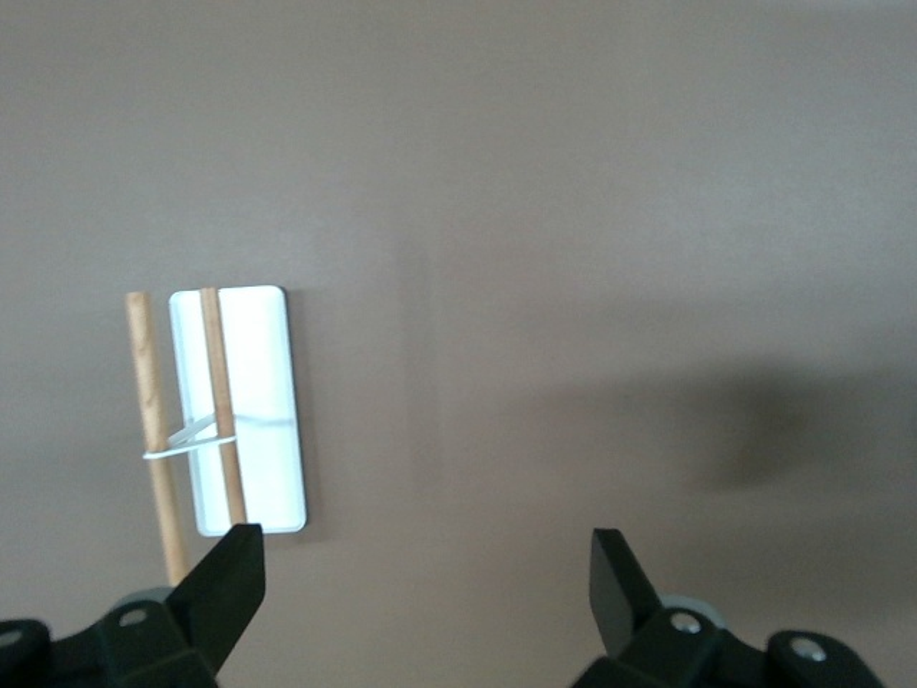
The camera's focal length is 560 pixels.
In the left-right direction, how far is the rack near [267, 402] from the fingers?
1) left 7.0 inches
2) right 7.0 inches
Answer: 1
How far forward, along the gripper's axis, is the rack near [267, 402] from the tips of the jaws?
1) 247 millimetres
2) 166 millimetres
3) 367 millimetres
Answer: 3
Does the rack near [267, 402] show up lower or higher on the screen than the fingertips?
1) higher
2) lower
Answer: 1
